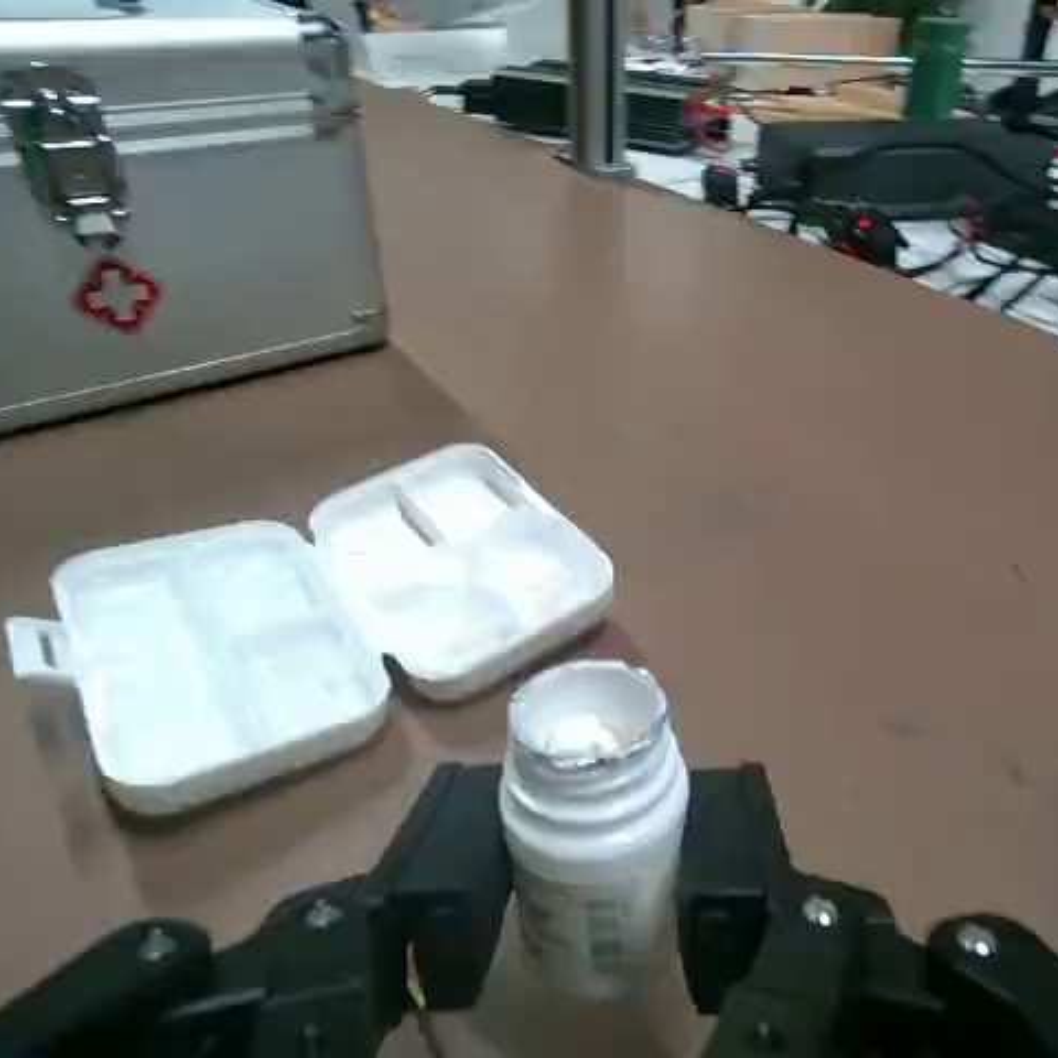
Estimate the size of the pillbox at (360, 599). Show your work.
Actual span ≈ 15.2 cm
Edges: (79, 701), (571, 524)
Span in the image = √((571 - 79)² + (701 - 524)²) = 523 px
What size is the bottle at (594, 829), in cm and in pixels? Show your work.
Actual span ≈ 5.3 cm
Edges: (594, 662), (594, 999)
Span in the image = 999 - 662 = 337 px
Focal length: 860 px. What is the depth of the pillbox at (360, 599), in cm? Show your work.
Depth = focal length · actual span / span in the image = 860 · 15.2 / 523 = 25.0 cm
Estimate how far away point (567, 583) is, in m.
0.278
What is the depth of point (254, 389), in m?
0.425
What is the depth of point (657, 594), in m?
0.310
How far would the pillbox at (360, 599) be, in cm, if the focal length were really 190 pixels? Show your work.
Depth = focal length · actual span / span in the image = 190 · 15.2 / 523 = 5.5 cm
